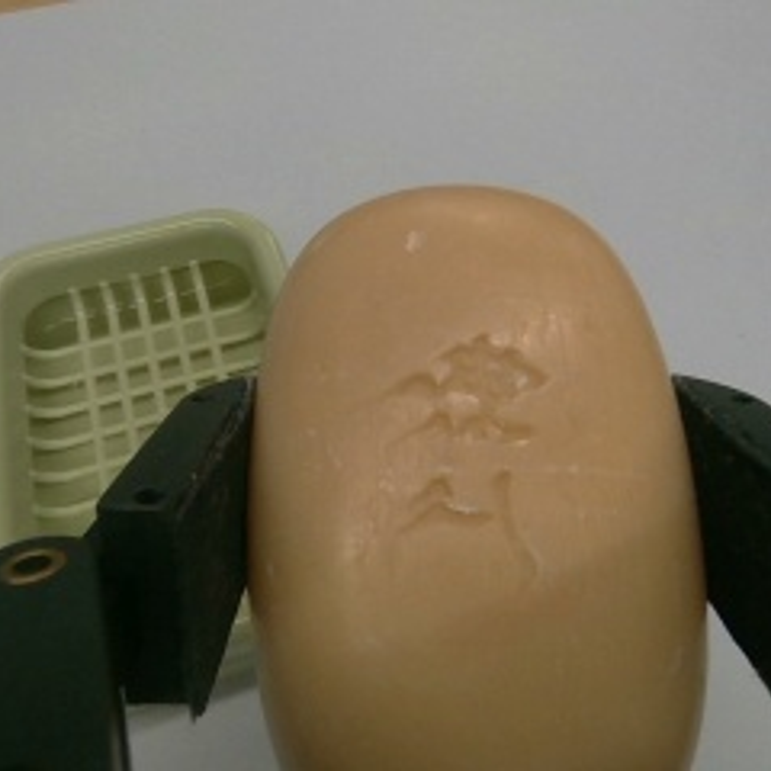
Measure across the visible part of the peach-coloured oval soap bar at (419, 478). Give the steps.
True span ≈ 5.1 cm
Edges: (255, 478), (689, 478)
Apparent span = 689 - 255 = 434 px
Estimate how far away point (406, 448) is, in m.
0.077
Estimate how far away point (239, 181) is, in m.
0.255
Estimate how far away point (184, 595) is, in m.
0.068
